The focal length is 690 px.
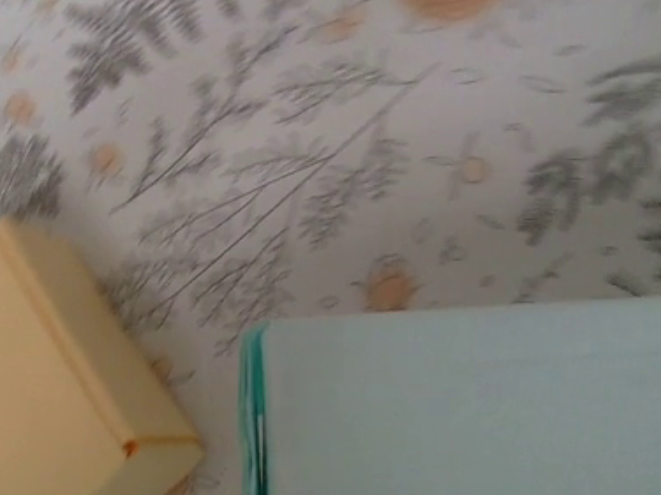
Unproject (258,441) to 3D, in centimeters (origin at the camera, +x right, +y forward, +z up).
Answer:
(-0.8, 7.0, -2.0)

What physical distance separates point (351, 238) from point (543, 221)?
0.204 feet

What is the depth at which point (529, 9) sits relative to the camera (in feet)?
0.79

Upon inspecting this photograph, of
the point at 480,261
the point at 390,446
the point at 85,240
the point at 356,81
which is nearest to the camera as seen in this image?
the point at 390,446

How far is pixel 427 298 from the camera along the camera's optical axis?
0.23 meters

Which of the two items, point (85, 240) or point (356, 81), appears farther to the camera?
point (85, 240)

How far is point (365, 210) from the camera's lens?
0.796 ft

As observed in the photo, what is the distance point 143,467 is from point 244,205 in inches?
3.99

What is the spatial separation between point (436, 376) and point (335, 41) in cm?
20.7

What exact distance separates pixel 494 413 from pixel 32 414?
186 mm

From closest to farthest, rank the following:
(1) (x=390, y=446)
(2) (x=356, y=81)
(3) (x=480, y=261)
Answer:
1. (1) (x=390, y=446)
2. (3) (x=480, y=261)
3. (2) (x=356, y=81)

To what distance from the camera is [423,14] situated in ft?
0.83

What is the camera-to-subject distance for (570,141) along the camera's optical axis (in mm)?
228

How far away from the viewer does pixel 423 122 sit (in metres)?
0.24

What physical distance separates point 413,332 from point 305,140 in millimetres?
183

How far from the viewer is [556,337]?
3.20 inches

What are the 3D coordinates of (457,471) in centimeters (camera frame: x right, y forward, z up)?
(1.2, 6.7, -2.2)

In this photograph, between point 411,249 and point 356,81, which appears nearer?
point 411,249

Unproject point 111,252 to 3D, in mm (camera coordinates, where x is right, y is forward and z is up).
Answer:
(-88, 271, -2)

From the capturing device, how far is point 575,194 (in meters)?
0.22

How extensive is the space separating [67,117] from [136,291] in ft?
0.29

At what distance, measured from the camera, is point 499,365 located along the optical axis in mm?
78

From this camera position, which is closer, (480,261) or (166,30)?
(480,261)
